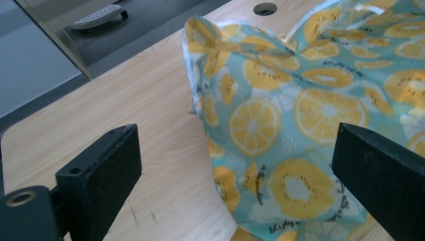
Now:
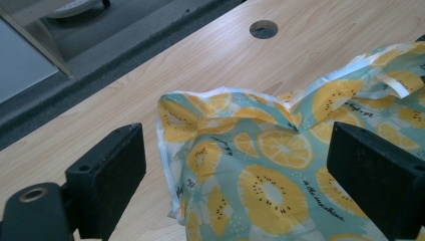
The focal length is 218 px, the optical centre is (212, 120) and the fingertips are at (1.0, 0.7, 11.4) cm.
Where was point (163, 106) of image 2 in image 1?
[192, 26]
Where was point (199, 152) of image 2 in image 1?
[214, 56]
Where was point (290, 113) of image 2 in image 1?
[287, 44]
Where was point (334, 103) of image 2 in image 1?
[320, 27]
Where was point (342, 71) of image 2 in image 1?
[323, 4]
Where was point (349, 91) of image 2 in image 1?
[330, 15]
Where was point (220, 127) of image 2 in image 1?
[231, 47]
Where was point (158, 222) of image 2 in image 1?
[180, 144]
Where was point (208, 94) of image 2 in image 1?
[223, 24]
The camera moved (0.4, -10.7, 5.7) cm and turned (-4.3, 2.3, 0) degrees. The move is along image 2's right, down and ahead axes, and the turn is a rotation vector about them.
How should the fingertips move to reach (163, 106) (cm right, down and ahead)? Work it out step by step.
Match in image 1: (192, 26)
Lens distortion: small
Without the rotation = (192, 26) rotated by (4.3, -2.3, 0) degrees = (182, 5)
Shift in y = 5 - 106 = -101 px
Pixels from centre = 5 - 120 = -115 px
Depth = (focal length · move down - pixels from centre · move ahead) / shift = (218 · (-10.7) - (-115) · 5.7) / (-101) = (-2332.6 - (-655.5)) / (-101) = -1677.1 / (-101) = 16.6 cm
Right of the camera = (x - centre x) · depth / focal length = (163 - 212) · 16.6 / 218 = -3.7 cm
Down from the camera = (y - centre y) · depth / focal length = (106 - 120) · 16.6 / 218 = -1.1 cm
Offset = (right, down, depth) - fingertips = (-3.7, -1.1, 16.6) - (1.0, 0.7, 11.4) = (-4.7, -1.8, 5.2) cm
Between the fingers? no
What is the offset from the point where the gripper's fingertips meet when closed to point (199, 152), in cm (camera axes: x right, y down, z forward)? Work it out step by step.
Match in image 1: (214, 56)
Lens distortion: small
Without the rotation = (214, 56) rotated by (4.3, -2.3, 0) degrees = (205, 38)
Shift in y = 38 - 152 = -114 px
Pixels from centre = 38 - 120 = -82 px
Depth = (focal length · move down - pixels from centre · move ahead) / shift = (218 · (-10.7) - (-82) · 5.7) / (-114) = (-2332.6 - (-467.4)) / (-114) = -1865.2 / (-114) = 16.4 cm
Right of the camera = (x - centre x) · depth / focal length = (199 - 212) · 16.4 / 218 = -1.0 cm
Down from the camera = (y - centre y) · depth / focal length = (152 - 120) · 16.4 / 218 = 2.4 cm
Offset = (right, down, depth) - fingertips = (-1.0, 2.4, 16.4) - (1.0, 0.7, 11.4) = (-2.0, 1.7, 5.0) cm
Between the fingers? no
